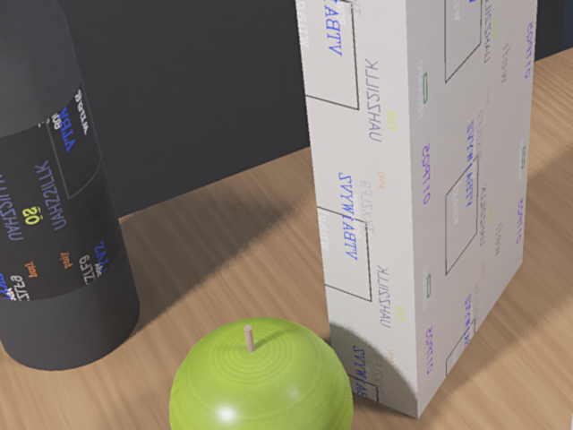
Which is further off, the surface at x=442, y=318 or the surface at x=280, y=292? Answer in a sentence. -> The surface at x=280, y=292 is farther.
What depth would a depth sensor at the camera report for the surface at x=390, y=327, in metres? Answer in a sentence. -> Its depth is about 0.372 m.
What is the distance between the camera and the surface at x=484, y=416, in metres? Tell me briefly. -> 0.394 m or so.
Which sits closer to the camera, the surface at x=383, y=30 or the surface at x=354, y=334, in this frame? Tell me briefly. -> The surface at x=383, y=30, by the look of it.
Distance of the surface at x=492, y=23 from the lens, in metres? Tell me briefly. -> Looks like 0.344 m.
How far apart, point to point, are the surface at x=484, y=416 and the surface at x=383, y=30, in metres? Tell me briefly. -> approx 0.166 m
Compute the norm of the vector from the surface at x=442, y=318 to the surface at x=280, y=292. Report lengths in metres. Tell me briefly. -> Straight line: 0.091 m.
